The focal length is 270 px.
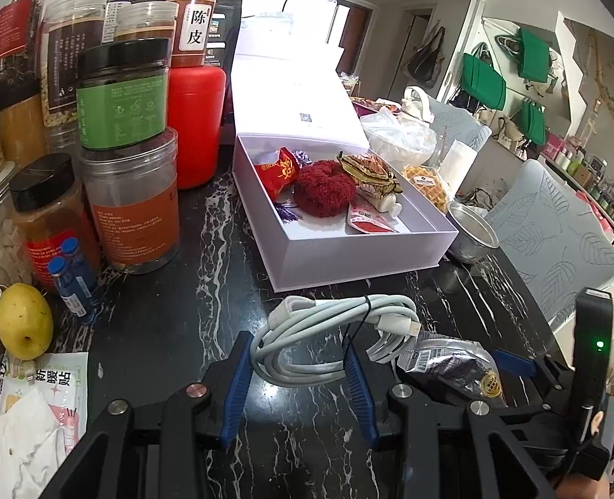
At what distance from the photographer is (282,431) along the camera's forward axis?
0.146 metres

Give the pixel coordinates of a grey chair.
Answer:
[561, 244]

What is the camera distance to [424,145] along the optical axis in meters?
0.436

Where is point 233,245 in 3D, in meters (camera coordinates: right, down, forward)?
(-0.073, -0.004, 0.263)

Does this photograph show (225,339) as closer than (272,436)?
No

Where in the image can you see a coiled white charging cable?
[333,324]

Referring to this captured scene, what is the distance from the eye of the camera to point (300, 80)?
42.3 centimetres

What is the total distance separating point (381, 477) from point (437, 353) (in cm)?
10.4

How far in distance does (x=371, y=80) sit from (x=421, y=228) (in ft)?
11.479

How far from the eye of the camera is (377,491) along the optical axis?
122 mm

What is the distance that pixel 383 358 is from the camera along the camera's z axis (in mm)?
122

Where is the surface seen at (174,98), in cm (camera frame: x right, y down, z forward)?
(-13.7, -16.3, 22.7)

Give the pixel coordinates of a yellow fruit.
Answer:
[23,319]

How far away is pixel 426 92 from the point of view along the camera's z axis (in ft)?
6.023

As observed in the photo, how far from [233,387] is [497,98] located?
2331mm

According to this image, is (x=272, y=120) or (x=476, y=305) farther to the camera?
(x=272, y=120)

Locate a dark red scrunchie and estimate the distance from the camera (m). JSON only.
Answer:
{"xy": [324, 187], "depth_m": 0.298}

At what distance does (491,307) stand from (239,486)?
35.1 cm

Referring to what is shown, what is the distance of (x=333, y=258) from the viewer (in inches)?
9.10

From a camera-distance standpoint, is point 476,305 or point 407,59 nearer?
point 476,305

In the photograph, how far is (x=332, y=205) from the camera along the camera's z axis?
0.995 ft

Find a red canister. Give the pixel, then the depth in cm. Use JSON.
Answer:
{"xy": [197, 116], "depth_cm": 25.8}

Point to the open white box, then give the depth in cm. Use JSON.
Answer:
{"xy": [341, 257], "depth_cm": 23.4}
